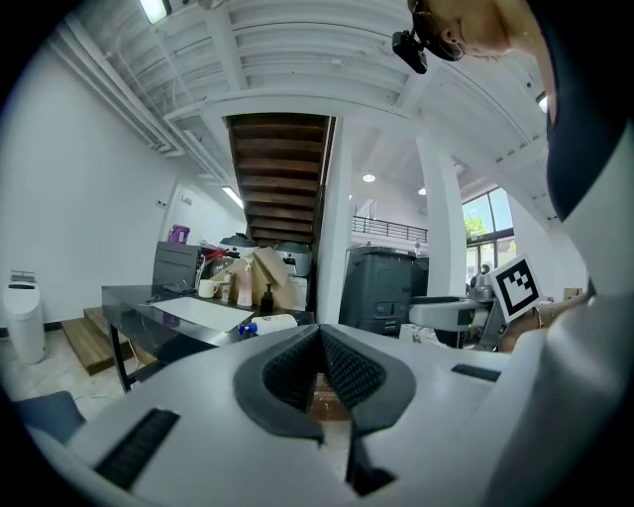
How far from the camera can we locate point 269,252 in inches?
43.26

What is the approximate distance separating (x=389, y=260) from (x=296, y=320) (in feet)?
2.884

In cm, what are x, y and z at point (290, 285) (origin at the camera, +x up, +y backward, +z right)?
(-28.6, -124.3, -22.7)

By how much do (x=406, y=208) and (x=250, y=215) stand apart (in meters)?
5.223

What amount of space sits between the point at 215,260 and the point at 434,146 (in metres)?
2.203

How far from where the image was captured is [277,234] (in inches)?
112.32

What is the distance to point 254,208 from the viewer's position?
2440 mm

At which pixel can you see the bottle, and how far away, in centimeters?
[266, 324], 43.8 centimeters

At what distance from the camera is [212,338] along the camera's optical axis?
0.350m

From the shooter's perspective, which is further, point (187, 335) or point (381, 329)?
point (381, 329)

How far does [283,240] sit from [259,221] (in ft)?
1.936

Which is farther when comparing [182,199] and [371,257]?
[182,199]

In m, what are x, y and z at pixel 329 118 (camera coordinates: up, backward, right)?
(1.502, -1.342, 0.134)

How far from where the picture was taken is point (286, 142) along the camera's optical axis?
1.646 meters

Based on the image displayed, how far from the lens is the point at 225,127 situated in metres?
1.343

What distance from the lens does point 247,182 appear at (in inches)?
79.80

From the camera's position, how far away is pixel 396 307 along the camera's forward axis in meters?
1.101

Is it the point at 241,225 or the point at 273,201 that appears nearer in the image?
the point at 273,201
